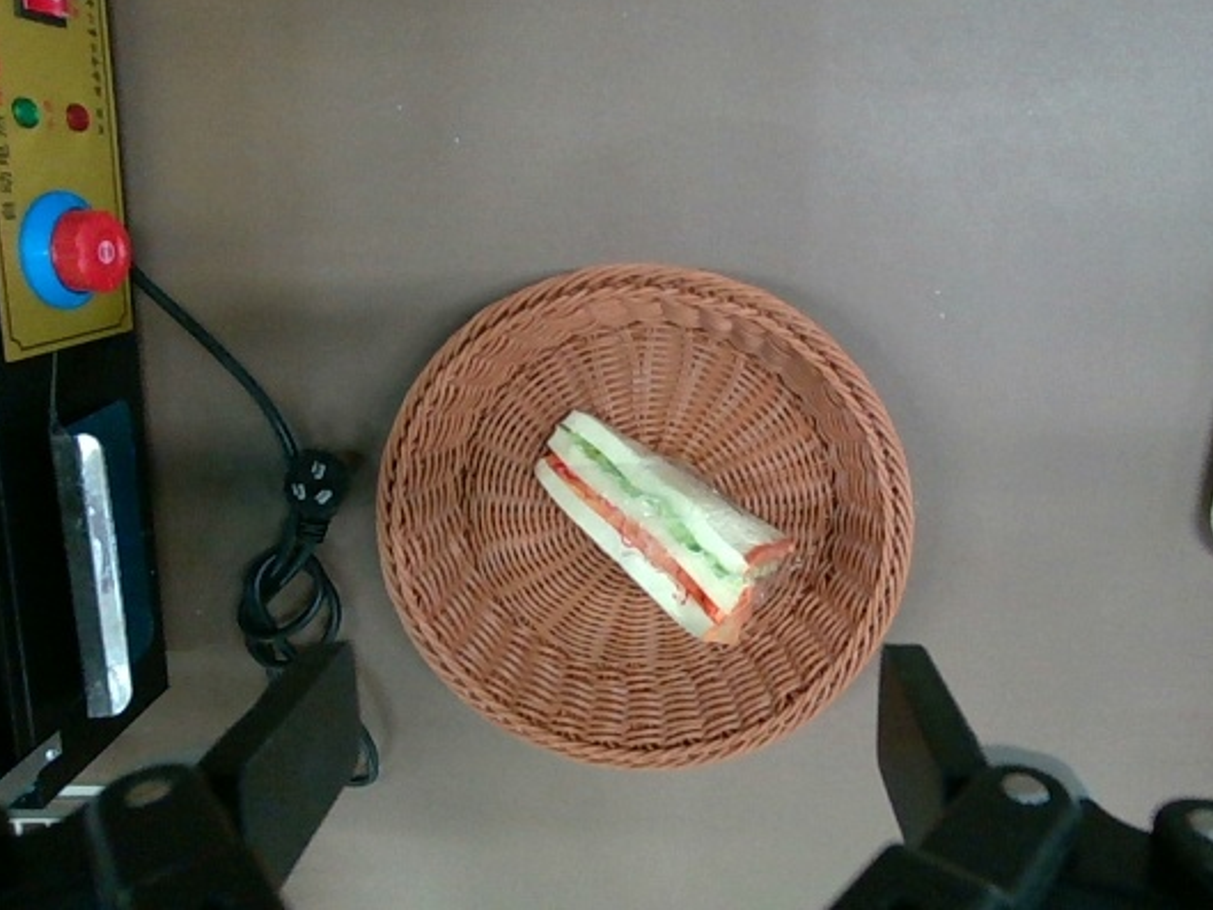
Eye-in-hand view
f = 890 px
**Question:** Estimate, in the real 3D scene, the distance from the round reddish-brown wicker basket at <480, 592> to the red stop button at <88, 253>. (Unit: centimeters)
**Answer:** about 27.3 centimetres

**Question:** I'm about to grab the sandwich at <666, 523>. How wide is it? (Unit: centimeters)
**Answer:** about 5.8 centimetres

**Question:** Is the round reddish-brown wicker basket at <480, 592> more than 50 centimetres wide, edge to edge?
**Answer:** no

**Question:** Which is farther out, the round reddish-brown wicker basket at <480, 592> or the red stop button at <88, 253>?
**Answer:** the round reddish-brown wicker basket

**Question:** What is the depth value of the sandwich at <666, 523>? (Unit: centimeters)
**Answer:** about 44.6 centimetres

